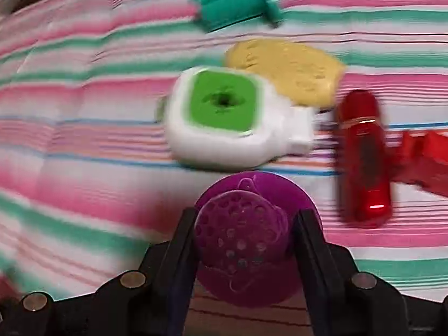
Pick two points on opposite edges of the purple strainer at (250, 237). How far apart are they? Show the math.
True span ≈ 3.3 cm
Edges: (195, 223), (291, 249)
Span in the image = √((291 − 195)² + (249 − 223)²) = 99 px
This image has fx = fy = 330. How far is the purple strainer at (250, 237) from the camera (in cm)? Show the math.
Distance from the camera = focal length × true span ÷ span in the image = 330 × 3.3 ÷ 99 = 11.0 cm
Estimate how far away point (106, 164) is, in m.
0.21
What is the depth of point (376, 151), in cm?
15.0
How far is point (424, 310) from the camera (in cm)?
6.8
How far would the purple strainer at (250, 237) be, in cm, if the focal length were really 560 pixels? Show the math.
Distance from the camera = focal length × true span ÷ span in the image = 560 × 3.3 ÷ 99 = 18.7 cm
